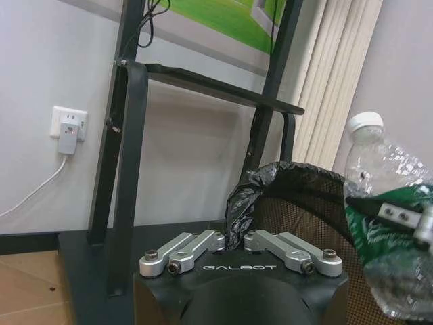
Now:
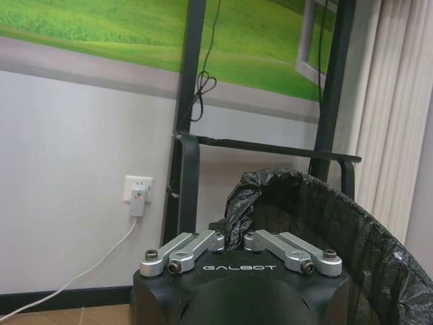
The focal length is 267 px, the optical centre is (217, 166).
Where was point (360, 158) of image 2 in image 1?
[303, 110]
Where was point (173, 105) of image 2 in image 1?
[116, 29]
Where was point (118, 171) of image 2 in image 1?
[44, 99]
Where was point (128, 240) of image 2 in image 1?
[55, 180]
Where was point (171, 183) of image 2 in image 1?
[112, 116]
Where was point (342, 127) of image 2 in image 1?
[287, 82]
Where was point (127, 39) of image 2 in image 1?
out of view
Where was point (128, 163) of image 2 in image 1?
[56, 91]
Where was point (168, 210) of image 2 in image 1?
[107, 147]
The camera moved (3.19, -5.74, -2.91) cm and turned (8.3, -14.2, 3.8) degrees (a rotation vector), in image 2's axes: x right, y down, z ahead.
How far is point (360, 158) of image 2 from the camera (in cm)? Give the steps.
In image 1: (303, 110)
Lens distortion: small
Without the rotation = (303, 110) rotated by (-8.3, 14.2, -3.8) degrees = (378, 137)
Parallax in y = 137 - 158 = -21 px
Pixels from centre = 137 - 166 = -29 px
Depth = (focal length * move down - pixels from centre * move ahead) / parallax = (267 * (-5.74) - (-29) * (-2.91)) / (-21) = (-1532.58 - 84.39) / (-21) = -1616.97 / (-21) = 77.0 cm
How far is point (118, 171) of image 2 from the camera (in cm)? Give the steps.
In image 1: (44, 99)
Lens distortion: small
Without the rotation = (44, 99) rotated by (-8.3, 14.2, -3.8) degrees = (127, 152)
Parallax in y = 152 - 171 = -19 px
Pixels from centre = 152 - 166 = -14 px
Depth = (focal length * move down - pixels from centre * move ahead) / parallax = (267 * (-5.74) - (-14) * (-2.91)) / (-19) = (-1532.58 - 40.74) / (-19) = -1573.32 / (-19) = 82.8 cm
